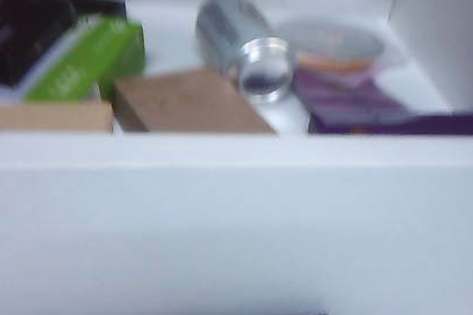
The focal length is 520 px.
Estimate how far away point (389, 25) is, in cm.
62.2
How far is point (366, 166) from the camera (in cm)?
18.4
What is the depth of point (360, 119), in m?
0.406
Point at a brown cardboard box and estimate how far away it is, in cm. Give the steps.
Location: (199, 100)
Edges: (114, 100), (246, 100)
Span in pixels = 246 - 114 = 132 px
True span ~ 9.7 cm
Depth = focal length * true span / span in pixels = 520 * 9.7 / 132 = 38.2 cm
